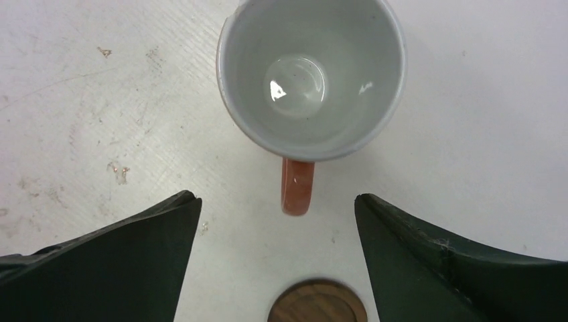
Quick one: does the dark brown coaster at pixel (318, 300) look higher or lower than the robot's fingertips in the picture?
lower
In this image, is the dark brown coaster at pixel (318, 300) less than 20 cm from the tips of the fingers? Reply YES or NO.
YES
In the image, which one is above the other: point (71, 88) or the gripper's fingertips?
point (71, 88)
